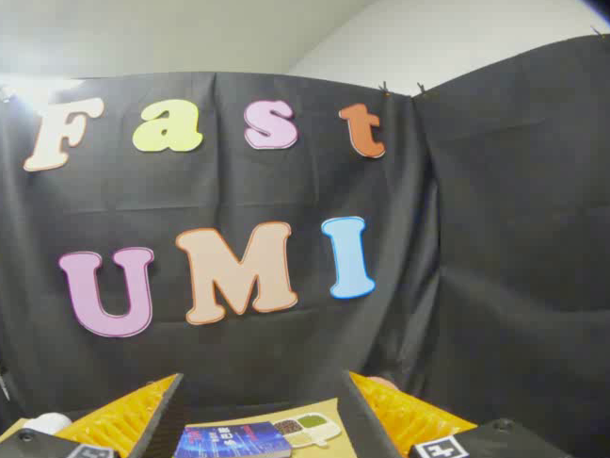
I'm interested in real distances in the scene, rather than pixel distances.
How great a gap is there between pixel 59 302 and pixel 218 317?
0.53 metres

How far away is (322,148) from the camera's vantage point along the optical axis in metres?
1.22

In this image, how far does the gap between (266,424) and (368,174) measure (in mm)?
1114

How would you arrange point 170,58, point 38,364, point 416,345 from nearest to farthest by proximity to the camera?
point 38,364, point 416,345, point 170,58

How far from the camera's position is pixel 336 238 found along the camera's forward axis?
3.673 ft

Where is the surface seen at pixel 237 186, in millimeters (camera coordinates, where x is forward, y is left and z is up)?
(1032, 227, 172)

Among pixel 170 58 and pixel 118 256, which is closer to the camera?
pixel 118 256

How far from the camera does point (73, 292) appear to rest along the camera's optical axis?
29.27 inches

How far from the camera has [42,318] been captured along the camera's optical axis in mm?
673

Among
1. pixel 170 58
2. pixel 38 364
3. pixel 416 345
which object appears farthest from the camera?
pixel 170 58

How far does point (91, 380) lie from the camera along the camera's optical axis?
68.7 cm

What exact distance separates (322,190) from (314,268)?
337 millimetres

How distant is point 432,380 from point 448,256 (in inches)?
23.83

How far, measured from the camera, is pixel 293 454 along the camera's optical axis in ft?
1.67

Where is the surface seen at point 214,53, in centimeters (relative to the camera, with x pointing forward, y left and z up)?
(225.9, 73.3, 183.4)

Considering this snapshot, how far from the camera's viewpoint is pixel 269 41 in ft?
7.35

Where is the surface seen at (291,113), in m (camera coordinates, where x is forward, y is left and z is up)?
(1.217, 0.044, 0.558)

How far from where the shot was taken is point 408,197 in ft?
4.20

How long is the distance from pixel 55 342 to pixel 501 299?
5.018 ft

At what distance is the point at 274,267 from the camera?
3.272 feet

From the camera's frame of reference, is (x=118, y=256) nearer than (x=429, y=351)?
Yes

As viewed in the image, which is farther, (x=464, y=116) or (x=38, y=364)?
(x=464, y=116)

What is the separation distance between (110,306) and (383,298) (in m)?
0.95
